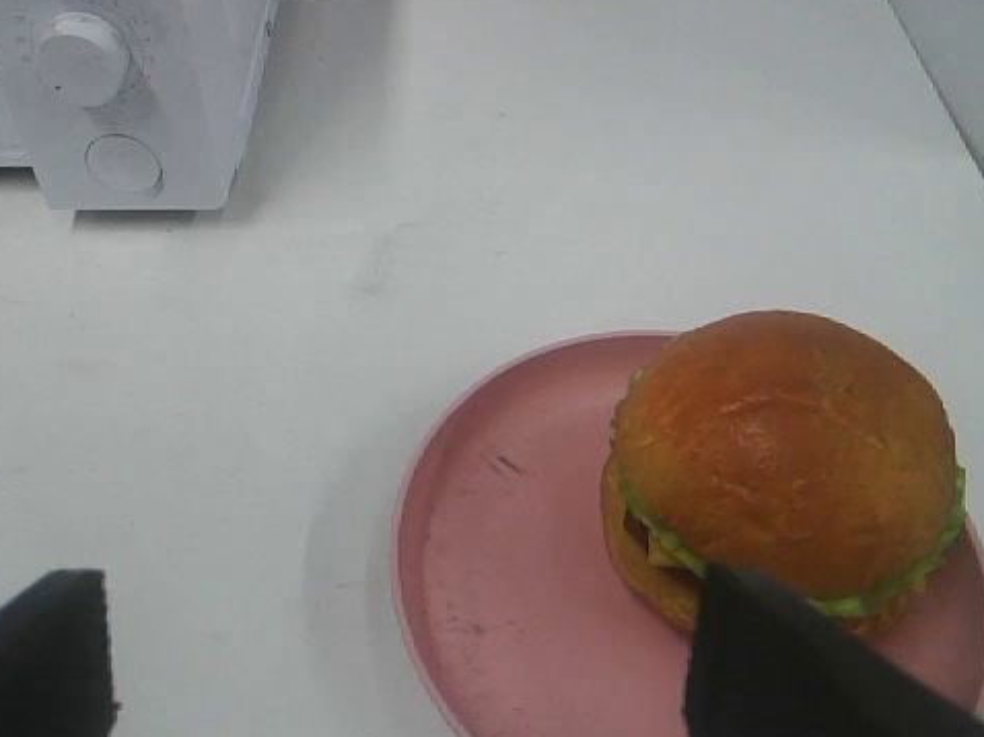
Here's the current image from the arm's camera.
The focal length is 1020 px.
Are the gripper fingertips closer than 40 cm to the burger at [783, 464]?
Yes
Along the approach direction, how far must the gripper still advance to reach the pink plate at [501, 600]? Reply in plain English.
Roughly 22.5 cm ahead of the tips.
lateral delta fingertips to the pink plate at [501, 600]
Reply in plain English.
Should be 4.3 cm to the right.
